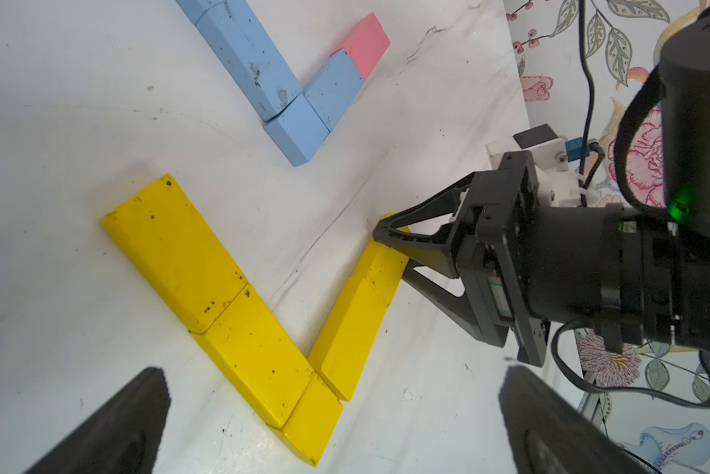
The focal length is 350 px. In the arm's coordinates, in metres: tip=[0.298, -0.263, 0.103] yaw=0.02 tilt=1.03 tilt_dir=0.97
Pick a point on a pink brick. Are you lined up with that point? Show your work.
Pink brick: at (365, 39)
Where the gripper would land if lowered vertically: (193, 356)
Offset right in the picture: about 0.101 m
Offset up in the picture: about 0.205 m
Picture right, in the arm's axes = (cos(yaw), sin(yaw)) = (cos(0.02), sin(0.02)) = (1.000, 0.020)
Picture up, in the arm's axes = (-sin(yaw), cos(yaw)) = (-0.020, 1.000)
Move = offset right * picture right + offset up * picture up = 0.101 * (1.000, 0.020) + 0.205 * (-0.020, 1.000) = (0.097, 0.207) m
Goal = tip + move = (0.298, -0.263) + (0.097, 0.207) = (0.395, -0.056) m
Distance to move = sqrt(0.097^2 + 0.207^2) = 0.229 m
Lined up (within 0.02 m)? 0.229 >= 0.02, so no
